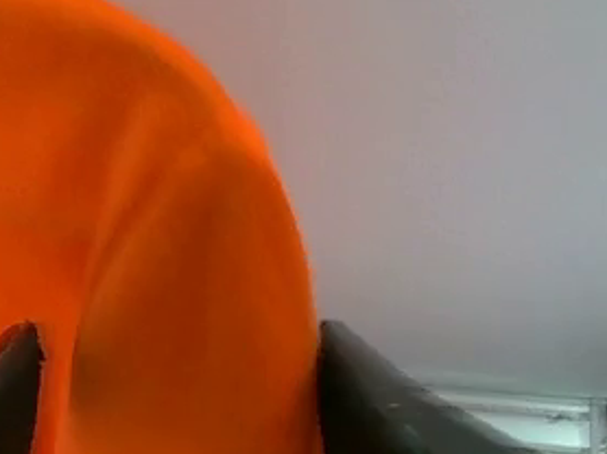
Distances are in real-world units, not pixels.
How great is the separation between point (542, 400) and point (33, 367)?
0.56 meters

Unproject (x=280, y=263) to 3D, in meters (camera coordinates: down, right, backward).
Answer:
(0.005, -0.004, -0.130)

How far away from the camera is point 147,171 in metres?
0.13

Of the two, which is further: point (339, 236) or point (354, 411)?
point (339, 236)

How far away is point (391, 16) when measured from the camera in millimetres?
507

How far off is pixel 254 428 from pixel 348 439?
40 mm

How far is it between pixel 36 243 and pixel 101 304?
2.9 cm

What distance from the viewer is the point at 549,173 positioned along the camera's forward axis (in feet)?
1.81

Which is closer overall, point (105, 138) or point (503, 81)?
point (105, 138)

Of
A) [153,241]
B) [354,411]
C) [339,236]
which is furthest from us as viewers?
[339,236]

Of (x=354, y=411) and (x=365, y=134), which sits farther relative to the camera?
(x=365, y=134)

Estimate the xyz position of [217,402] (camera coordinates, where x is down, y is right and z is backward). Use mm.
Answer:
(28, -14, -133)

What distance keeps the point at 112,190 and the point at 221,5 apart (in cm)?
40.4

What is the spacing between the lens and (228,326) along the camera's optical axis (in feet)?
0.43

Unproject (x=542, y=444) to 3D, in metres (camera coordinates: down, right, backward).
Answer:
(0.146, 0.157, -0.593)

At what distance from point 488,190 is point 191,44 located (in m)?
0.21

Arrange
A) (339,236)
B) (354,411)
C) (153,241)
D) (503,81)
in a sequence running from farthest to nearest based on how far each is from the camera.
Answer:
1. (339,236)
2. (503,81)
3. (153,241)
4. (354,411)

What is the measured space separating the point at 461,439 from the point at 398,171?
0.48 metres

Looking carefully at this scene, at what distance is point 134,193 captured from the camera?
13.5 cm

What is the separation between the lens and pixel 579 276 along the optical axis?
0.59 metres

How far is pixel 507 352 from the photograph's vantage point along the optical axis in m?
0.64

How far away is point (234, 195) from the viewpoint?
12.8 centimetres

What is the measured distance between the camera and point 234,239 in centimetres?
12.9
